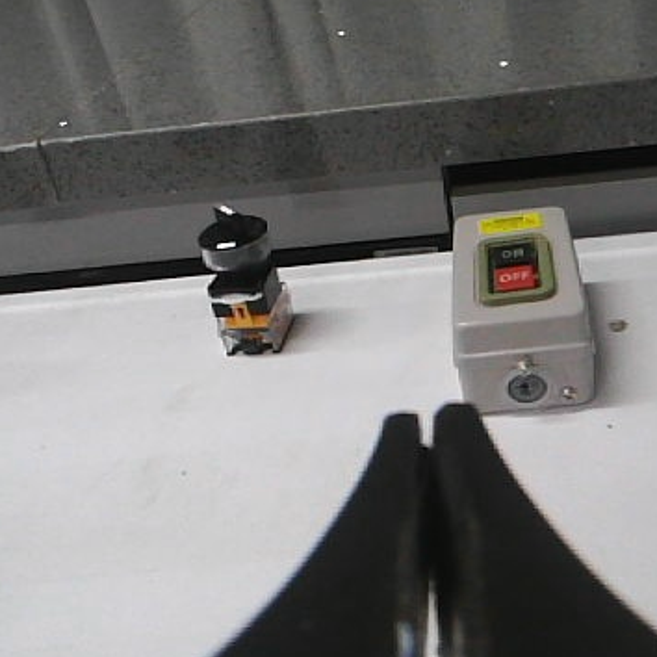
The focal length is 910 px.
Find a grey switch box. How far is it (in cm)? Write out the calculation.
Position in the image: (522, 314)
Edge pixels: (453, 318), (584, 303)
Size in the image = √((584 − 453)² + (318 − 303)²) = 132 px
Actual size ≈ 5.4 cm
Distance from the camera = focal length × actual size / size in the image = 910 × 5.4 / 132 = 37.2 cm
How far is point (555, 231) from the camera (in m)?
0.43
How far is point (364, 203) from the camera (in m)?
0.53
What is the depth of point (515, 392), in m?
0.39
